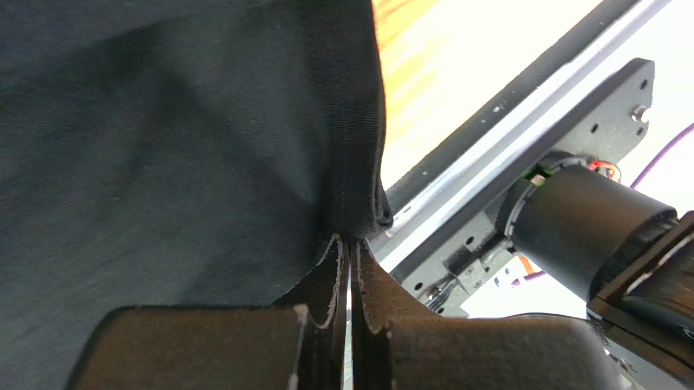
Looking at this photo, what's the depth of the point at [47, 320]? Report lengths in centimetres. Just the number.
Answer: 12.0
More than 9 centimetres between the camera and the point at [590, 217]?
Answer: yes
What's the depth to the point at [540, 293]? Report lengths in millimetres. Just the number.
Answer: 316
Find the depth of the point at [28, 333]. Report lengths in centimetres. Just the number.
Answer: 11.9
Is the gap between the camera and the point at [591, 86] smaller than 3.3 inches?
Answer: no
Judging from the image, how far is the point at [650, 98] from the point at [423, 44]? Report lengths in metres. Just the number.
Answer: 0.178
